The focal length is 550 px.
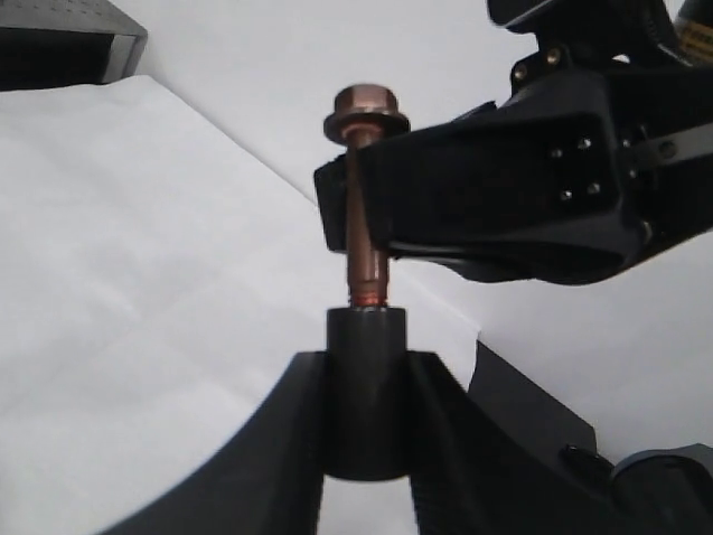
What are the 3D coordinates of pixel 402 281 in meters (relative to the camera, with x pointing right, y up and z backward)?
(0.060, -0.018, -0.722)

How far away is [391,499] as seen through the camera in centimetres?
44.9

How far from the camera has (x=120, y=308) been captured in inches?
17.50

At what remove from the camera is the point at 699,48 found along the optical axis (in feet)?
0.483

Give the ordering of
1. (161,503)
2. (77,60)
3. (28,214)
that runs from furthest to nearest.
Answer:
1. (77,60)
2. (28,214)
3. (161,503)

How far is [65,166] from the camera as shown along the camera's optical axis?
537 mm

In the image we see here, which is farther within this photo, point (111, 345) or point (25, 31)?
point (25, 31)

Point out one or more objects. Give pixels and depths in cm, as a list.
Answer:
- black sleeve [365, 335]: 11.0 cm
- copper bolt [363, 246]: 12.1 cm

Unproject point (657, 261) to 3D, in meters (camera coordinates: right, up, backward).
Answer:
(0.328, 0.007, -0.607)

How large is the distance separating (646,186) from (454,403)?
97mm

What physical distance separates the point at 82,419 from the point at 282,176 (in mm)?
464

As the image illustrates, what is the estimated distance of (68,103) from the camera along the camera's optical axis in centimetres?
62.2

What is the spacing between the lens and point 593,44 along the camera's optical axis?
16.4 cm

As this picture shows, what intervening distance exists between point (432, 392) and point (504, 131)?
0.077 metres

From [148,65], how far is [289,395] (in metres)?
0.805

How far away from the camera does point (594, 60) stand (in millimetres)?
165

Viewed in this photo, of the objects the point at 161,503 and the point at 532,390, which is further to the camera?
the point at 532,390

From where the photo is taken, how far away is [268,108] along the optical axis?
733 millimetres
